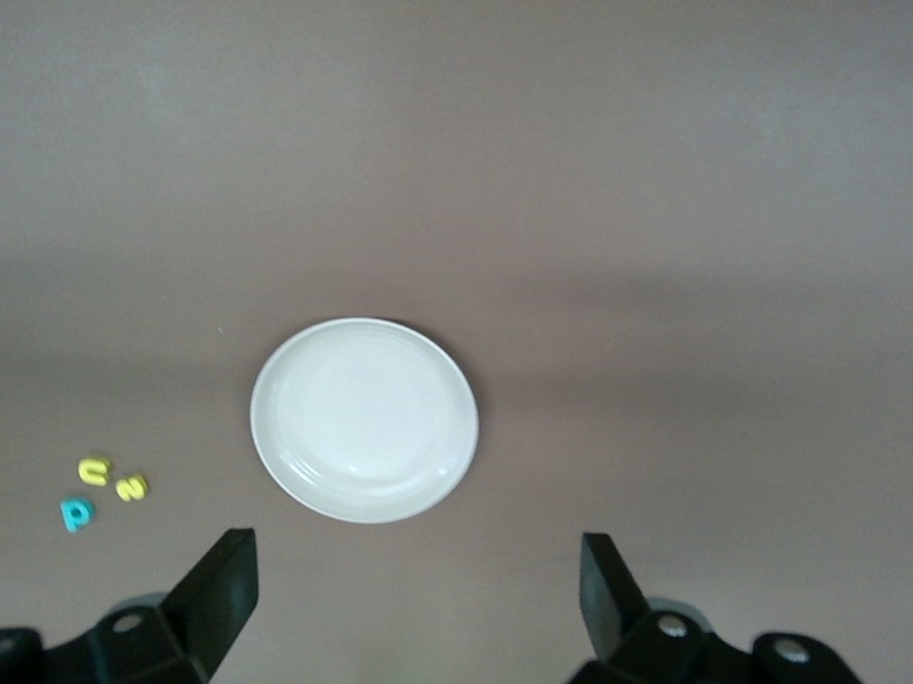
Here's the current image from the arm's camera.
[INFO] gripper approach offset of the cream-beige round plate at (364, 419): 34 cm
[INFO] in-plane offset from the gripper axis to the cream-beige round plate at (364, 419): 7 cm to the left and 5 cm down
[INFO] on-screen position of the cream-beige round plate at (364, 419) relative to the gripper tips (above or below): above
